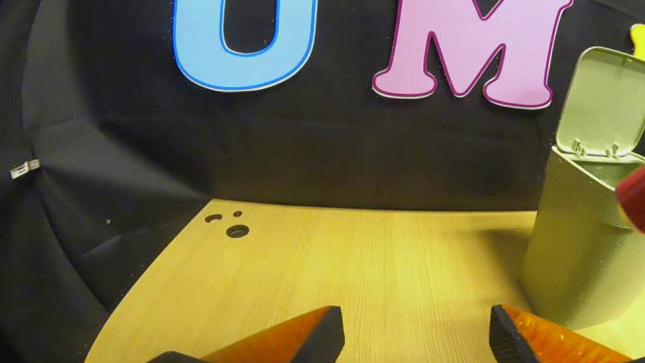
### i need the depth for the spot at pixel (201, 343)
0.395 m

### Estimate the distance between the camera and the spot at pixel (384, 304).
0.463 m

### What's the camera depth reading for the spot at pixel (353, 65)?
0.496 m

